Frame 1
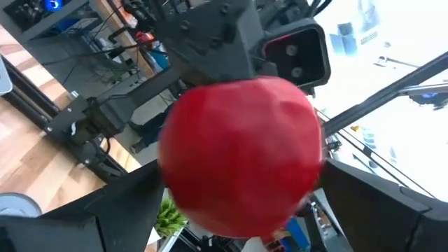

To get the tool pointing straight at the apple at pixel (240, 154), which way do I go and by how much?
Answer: Left 0.5cm, then up 2.1cm
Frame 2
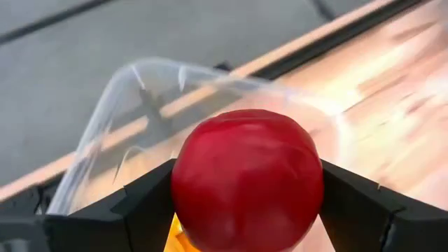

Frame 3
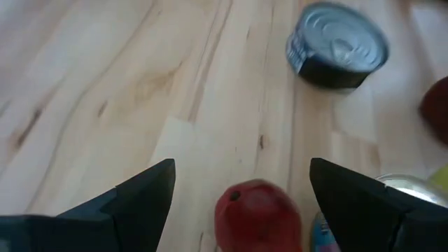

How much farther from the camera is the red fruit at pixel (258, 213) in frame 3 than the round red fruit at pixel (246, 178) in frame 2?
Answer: 3.1cm
